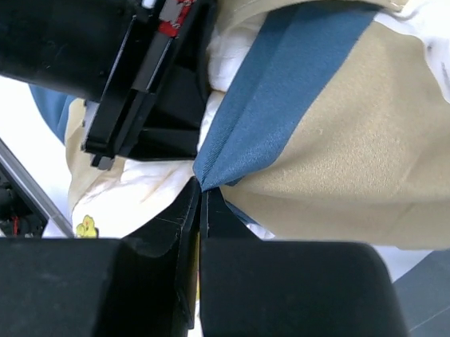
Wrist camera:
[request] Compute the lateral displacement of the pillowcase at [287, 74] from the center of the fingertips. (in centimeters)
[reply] From here, 3.6 cm to the right.
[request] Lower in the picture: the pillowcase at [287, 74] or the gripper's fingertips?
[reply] The gripper's fingertips are lower in the picture.
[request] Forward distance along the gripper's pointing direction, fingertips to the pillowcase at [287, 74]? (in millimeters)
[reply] That'd be 21 mm.
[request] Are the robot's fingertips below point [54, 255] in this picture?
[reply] No.
